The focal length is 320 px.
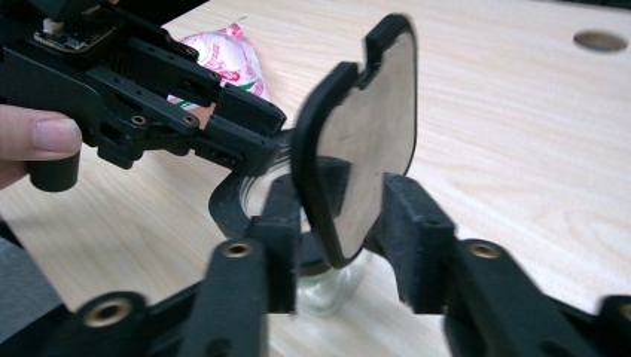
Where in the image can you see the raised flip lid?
(356, 140)

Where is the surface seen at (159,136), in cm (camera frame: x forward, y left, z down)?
(14.4, 6.9, -1.9)

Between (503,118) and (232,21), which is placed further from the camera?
(232,21)

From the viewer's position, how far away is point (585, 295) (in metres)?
0.194

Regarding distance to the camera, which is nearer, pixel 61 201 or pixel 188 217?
pixel 188 217

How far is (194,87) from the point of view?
7.34 inches

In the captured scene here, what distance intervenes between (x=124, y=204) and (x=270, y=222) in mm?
258

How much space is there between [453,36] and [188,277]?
0.396m

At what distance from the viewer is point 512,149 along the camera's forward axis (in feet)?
0.892

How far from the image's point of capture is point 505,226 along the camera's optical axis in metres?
0.228

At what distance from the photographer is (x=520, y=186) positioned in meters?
0.248

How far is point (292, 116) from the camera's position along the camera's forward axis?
33.0 cm

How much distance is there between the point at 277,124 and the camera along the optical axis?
189mm

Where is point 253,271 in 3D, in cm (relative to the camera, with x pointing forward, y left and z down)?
(6.2, 1.2, 1.8)

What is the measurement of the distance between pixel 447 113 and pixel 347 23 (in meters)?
0.222

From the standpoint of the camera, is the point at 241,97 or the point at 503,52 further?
the point at 503,52

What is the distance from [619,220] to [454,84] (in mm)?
184

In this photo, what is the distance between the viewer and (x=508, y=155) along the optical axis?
0.269 metres
